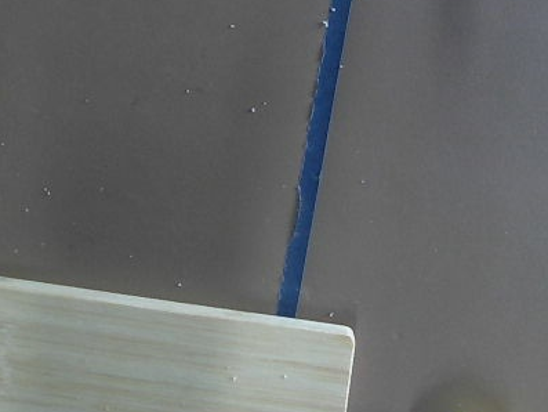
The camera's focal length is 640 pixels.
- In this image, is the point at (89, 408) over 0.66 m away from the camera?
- No.
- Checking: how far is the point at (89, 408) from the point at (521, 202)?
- 24 cm.
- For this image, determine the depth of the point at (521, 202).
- 31 cm.
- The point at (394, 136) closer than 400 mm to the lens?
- Yes.
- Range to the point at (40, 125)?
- 33 cm.
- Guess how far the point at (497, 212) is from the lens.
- 31 cm.
